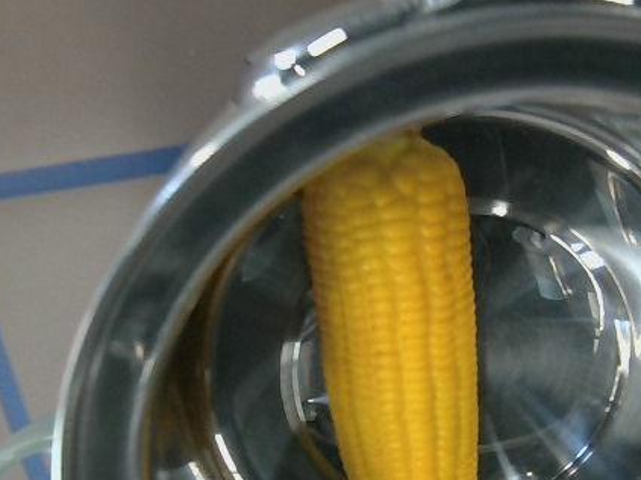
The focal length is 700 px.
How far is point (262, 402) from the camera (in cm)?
25.0
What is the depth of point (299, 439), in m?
0.26
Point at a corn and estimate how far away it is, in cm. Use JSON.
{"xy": [385, 212], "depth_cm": 19.3}
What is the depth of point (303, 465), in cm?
26.3
